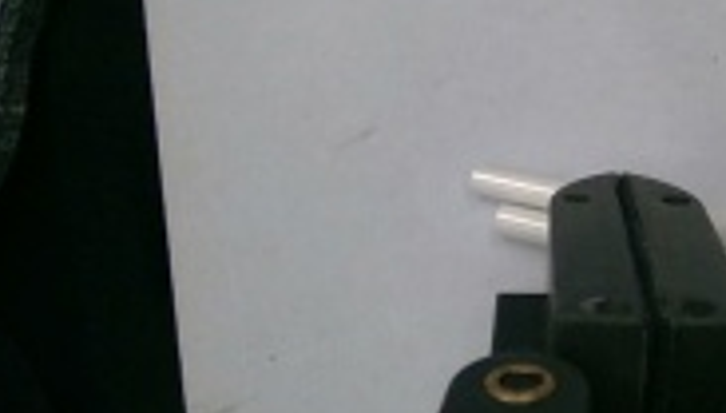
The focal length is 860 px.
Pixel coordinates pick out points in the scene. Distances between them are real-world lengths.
The spot at pixel (x=291, y=133) and the spot at pixel (x=164, y=375) sit about 3.8 inches from each other.
Along the camera's viewing axis, the spot at pixel (x=164, y=375) is 8.3 inches out.
The spot at pixel (x=458, y=283) lies at a distance from the spot at pixel (x=97, y=291) of about 4.9 inches.
In camera coordinates, the spot at pixel (x=458, y=283) has a depth of 4.7 inches.
The z-distance from the camera to the spot at pixel (x=97, y=291) is 8.6 inches.
The camera depth at the spot at pixel (x=124, y=283) is 8.6 inches.
Between the spot at pixel (x=236, y=343) and the spot at pixel (x=53, y=220), the lens is nearest to the spot at pixel (x=236, y=343).
From where the picture was taken, the spot at pixel (x=291, y=133) is about 5.4 inches away.
